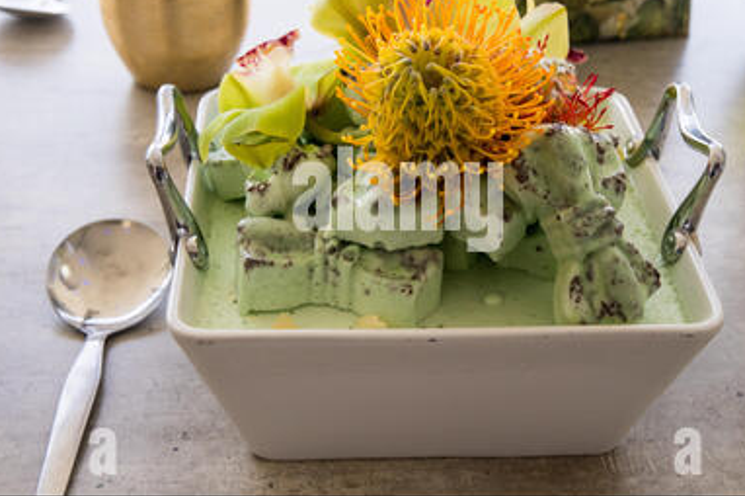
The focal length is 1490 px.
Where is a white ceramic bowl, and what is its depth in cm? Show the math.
Position in the image: (445, 370)
Edge pixels: (211, 389), (710, 338)
Size in pixels = √((710 - 211)² + (389 - 338)²) = 502 px
True size ≈ 22.3 cm
Depth = focal length · true size / size in pixels = 1490 · 22.3 / 502 = 66.2 cm
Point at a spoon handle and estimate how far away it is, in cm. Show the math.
Position in the image: (71, 418)
Edge pixels: (47, 495), (96, 336)
Size in pixels = √((96 - 47)² + (495 - 336)²) = 166 px
True size ≈ 8.0 cm
Depth = focal length · true size / size in pixels = 1490 · 8.0 / 166 = 71.8 cm
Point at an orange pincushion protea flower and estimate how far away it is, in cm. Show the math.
Position in the image: (443, 81)
Edge pixels: (338, 65), (548, 94)
Size in pixels = √((548 - 338)² + (94 - 65)²) = 212 px
True size ≈ 9.3 cm
Depth = focal length · true size / size in pixels = 1490 · 9.3 / 212 = 65.4 cm
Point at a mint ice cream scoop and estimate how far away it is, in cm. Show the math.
Position in the image: (334, 274)
Edge pixels: (238, 258), (439, 289)
Size in pixels = √((439 - 238)² + (289 - 258)²) = 203 px
True size ≈ 9.2 cm
Depth = focal length · true size / size in pixels = 1490 · 9.2 / 203 = 67.5 cm
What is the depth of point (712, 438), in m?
0.72
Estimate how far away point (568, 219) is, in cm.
65.7
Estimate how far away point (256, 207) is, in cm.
69.0
